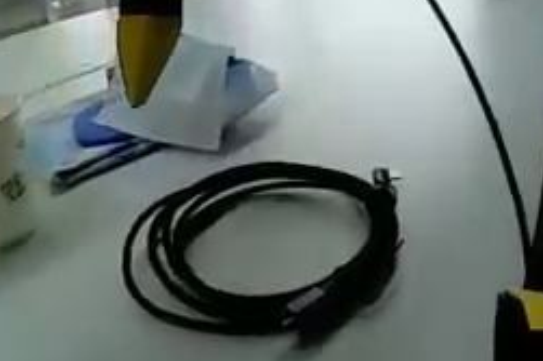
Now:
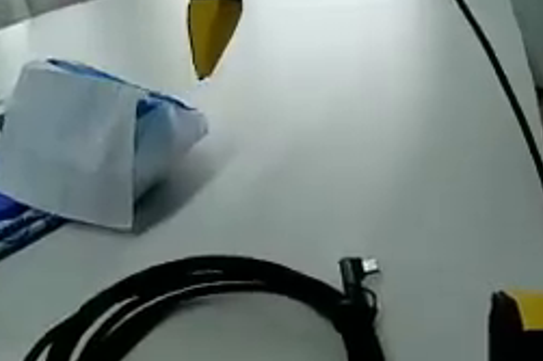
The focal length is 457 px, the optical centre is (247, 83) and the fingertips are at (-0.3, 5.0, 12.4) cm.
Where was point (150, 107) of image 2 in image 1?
[237, 62]
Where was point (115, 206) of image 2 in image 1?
[205, 134]
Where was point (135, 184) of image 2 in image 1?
[222, 118]
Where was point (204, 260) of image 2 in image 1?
[270, 165]
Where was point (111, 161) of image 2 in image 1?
[205, 99]
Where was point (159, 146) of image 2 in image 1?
[243, 92]
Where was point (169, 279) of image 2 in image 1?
[247, 174]
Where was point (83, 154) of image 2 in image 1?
[183, 95]
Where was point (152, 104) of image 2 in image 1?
[239, 61]
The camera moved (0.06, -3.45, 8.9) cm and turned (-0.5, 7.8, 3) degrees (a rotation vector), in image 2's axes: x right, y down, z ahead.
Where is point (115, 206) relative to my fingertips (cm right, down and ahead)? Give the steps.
Same point in image 1: (205, 134)
Lens distortion: too large to triangulate
Depth ≈ 25.1 cm
Right of the camera ≈ -7.6 cm
Down from the camera ≈ 7.2 cm
Offset = (right, down, depth) - fingertips = (-7.6, 7.2, 25.1) - (-0.3, 5.0, 12.4) = (-7.3, 2.2, 12.7) cm
Between the fingers? no
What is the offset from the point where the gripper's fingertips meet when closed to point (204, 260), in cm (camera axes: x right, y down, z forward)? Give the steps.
Same point in image 1: (270, 165)
Lens distortion: too large to triangulate
Depth ≈ 20.6 cm
Right of the camera ≈ -2.0 cm
Down from the camera ≈ 8.5 cm
Offset = (right, down, depth) - fingertips = (-2.0, 8.5, 20.6) - (-0.3, 5.0, 12.4) = (-1.7, 3.5, 8.2) cm
Between the fingers? no
